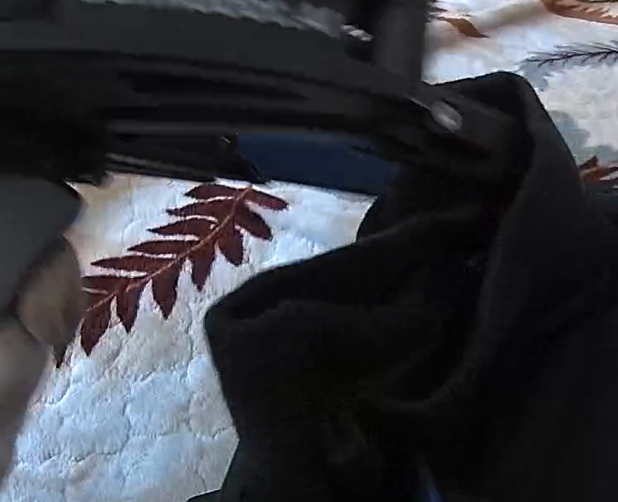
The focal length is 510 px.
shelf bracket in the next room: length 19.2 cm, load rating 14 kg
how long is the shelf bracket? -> 19.2 cm
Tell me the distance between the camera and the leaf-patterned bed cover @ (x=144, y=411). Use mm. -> 188 mm
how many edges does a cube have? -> 12 edges
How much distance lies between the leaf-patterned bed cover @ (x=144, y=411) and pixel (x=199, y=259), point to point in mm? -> 76 mm
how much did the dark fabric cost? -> i can't tell what it cost from a photo.
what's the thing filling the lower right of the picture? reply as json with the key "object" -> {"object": "black cloth"}
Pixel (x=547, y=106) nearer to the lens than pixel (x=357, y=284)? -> Nope
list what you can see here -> black fabric, leaf-print quilted cover, dark gripper parts
